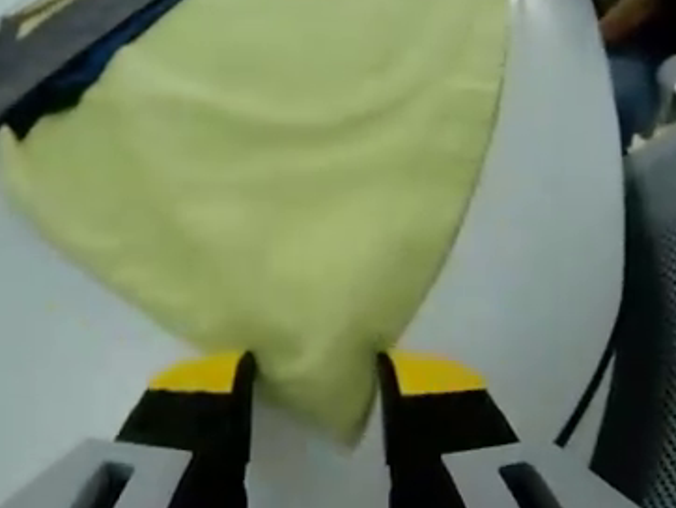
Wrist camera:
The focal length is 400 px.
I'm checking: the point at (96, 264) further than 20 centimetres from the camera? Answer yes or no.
No
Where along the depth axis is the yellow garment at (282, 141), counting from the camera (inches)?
Roughly 6.5 inches
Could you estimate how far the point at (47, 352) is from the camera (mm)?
Roughly 122 millimetres
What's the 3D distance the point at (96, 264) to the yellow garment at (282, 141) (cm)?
Roughly 9.6 centimetres
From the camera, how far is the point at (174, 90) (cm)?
Roughly 18.0 centimetres
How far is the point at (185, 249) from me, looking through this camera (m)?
Roughly 0.143 metres
